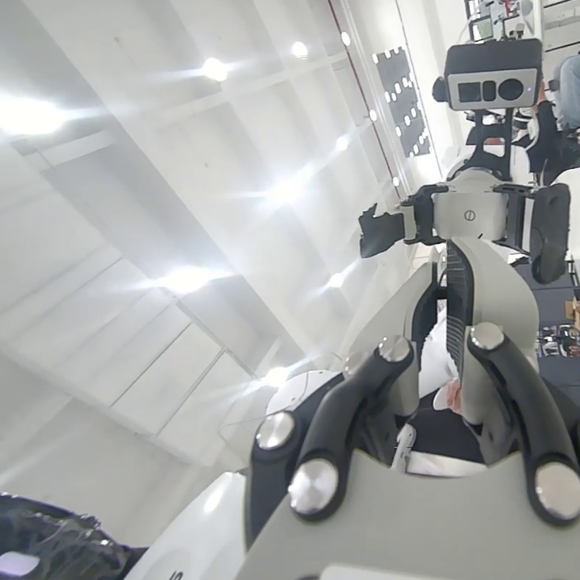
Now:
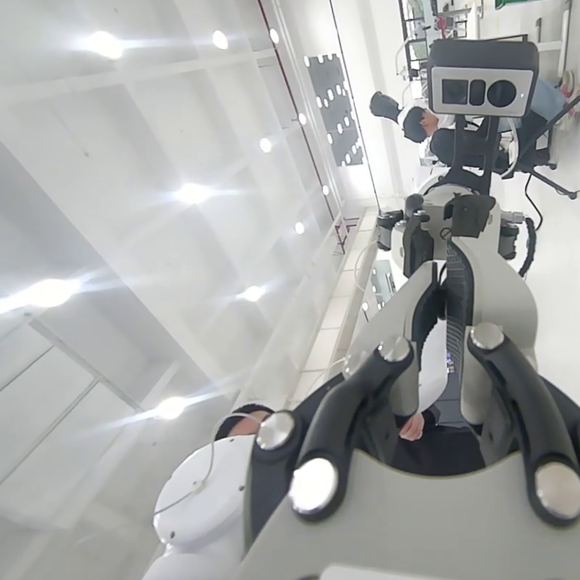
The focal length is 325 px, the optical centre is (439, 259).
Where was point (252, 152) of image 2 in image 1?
[331, 151]
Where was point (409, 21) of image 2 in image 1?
[472, 0]
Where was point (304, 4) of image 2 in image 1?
[371, 2]
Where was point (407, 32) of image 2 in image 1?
[471, 12]
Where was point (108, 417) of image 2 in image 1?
[232, 381]
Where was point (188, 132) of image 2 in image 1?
[280, 138]
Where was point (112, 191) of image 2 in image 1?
[226, 193]
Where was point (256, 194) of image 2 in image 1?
[334, 189]
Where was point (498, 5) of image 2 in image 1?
out of view
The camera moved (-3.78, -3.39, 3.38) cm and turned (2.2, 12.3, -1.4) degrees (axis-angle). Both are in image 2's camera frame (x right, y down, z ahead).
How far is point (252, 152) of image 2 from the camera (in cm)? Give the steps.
In image 1: (331, 151)
Lens distortion: small
Without the rotation = (331, 151) rotated by (-2.2, -12.3, 1.4) degrees = (251, 151)
Shift in x = 251 − 252 = -1 px, too small to triangulate
Estimated depth ≈ 500.8 cm
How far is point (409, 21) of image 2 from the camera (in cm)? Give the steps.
In image 1: (472, 0)
Lens distortion: small
Without the rotation = (472, 0) rotated by (-2.2, -12.3, 1.4) degrees = (408, 20)
Shift in x = 408 − 409 = -1 px, too small to triangulate
Estimated depth ≈ 562.3 cm
